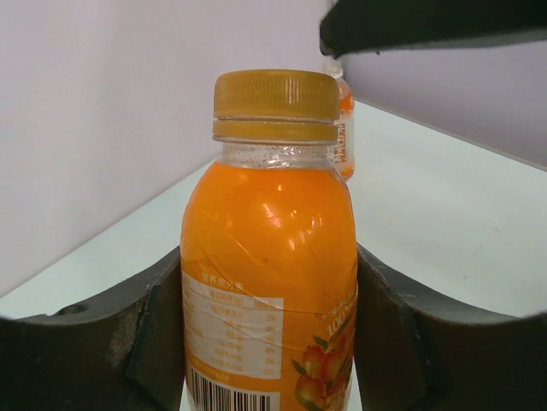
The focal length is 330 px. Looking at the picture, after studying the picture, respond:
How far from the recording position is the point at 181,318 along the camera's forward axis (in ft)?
0.372

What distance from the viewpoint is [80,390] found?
0.061 meters

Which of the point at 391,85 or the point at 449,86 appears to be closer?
the point at 449,86

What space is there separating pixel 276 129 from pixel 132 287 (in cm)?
6.1

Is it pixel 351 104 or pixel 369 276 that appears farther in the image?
pixel 351 104

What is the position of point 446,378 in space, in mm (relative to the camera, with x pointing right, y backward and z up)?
(32, -62, -32)

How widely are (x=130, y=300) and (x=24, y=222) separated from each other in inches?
25.23

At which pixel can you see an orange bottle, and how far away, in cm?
(269, 258), 9.2 cm

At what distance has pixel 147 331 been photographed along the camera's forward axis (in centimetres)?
8.5

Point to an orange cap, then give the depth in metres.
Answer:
(275, 104), 0.095 metres

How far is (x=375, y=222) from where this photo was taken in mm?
556

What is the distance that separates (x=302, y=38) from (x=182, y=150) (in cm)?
38.1

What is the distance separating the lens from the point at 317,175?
10.4 cm

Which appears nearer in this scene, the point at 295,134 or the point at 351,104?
the point at 295,134

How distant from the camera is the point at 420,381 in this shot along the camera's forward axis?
0.229ft

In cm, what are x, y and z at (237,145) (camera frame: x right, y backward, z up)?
(-1.2, -10.3, 1.9)

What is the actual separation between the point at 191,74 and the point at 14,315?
534 mm

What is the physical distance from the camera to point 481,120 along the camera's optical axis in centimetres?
67.2

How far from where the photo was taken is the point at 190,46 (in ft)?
2.015
